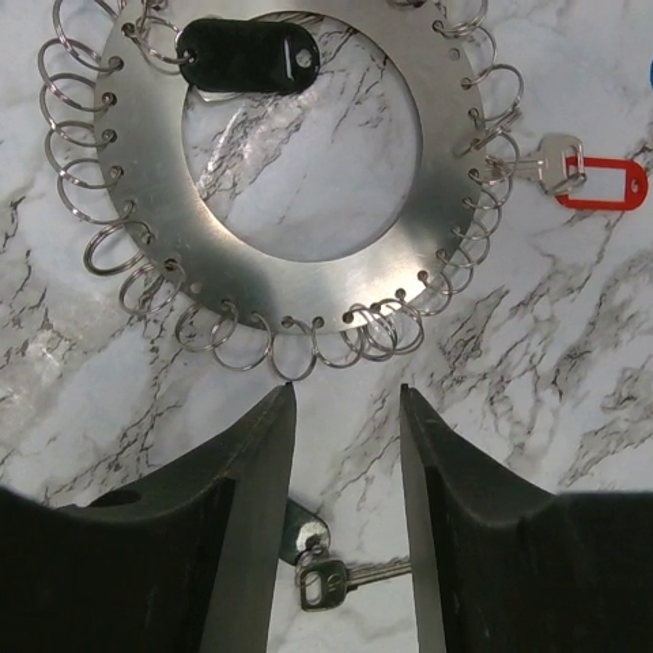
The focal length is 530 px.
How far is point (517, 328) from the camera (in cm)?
23.2
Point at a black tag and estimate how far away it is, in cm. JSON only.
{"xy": [246, 55], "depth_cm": 17.8}
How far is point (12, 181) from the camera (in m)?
0.168
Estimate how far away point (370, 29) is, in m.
0.192
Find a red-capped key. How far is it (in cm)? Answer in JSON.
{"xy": [597, 180], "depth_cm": 23.1}
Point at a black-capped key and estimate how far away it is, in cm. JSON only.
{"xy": [320, 578], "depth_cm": 22.1}
